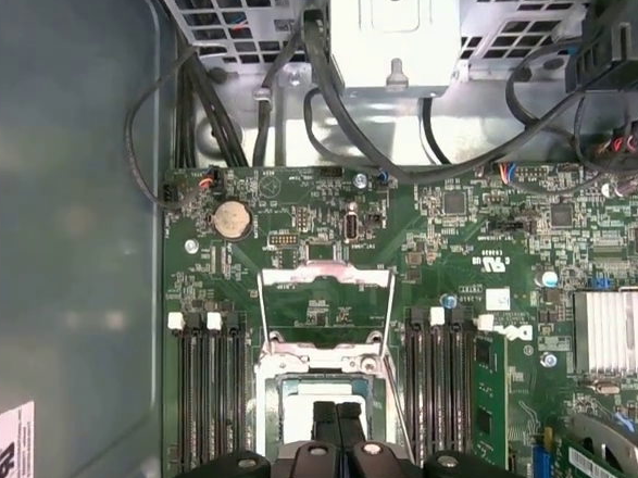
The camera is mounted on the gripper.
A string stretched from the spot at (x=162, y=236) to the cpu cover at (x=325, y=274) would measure 9 centimeters.
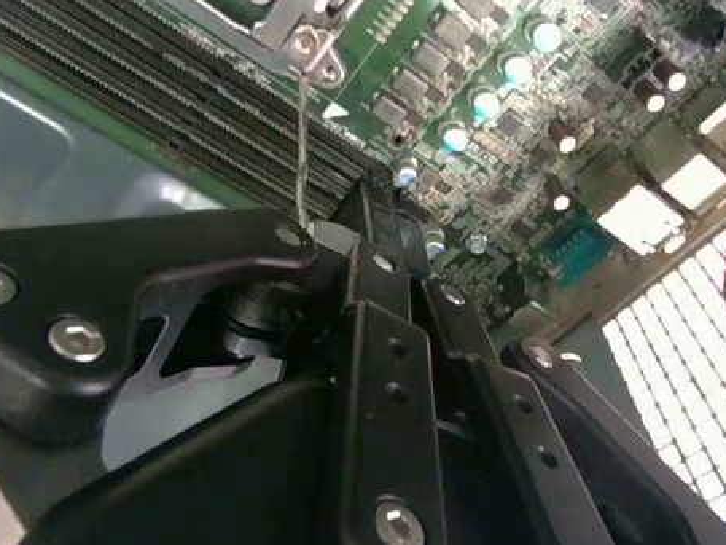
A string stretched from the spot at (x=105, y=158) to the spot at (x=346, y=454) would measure 17 centimeters.
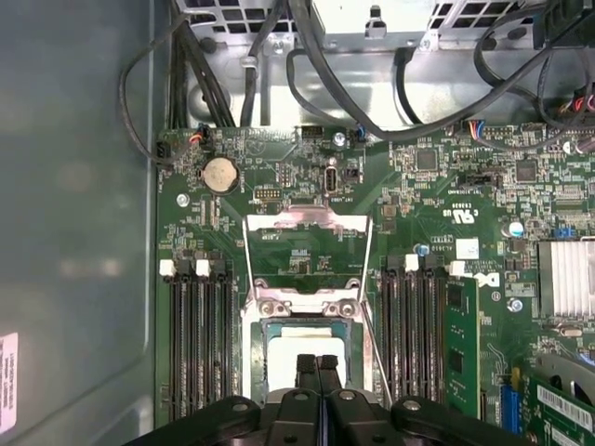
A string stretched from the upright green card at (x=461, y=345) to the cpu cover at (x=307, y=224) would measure 11 centimeters.
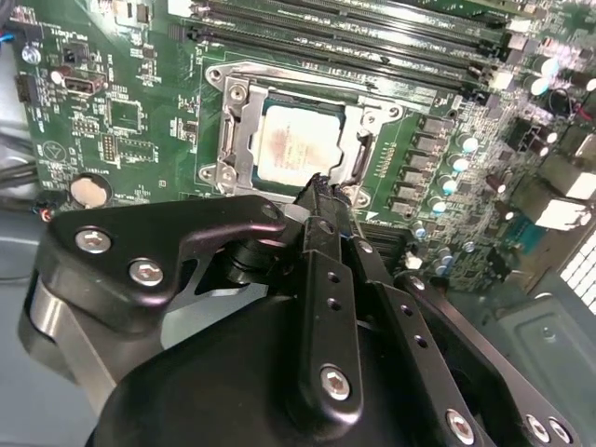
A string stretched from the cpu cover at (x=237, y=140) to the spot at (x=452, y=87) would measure 11 centimeters.
